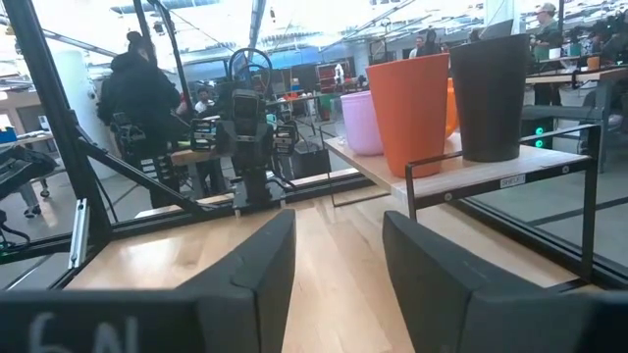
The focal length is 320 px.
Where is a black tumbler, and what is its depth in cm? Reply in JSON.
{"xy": [489, 62], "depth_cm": 31.5}
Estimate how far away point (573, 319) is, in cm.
3.9
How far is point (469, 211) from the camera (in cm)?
55.7
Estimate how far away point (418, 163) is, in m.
0.281
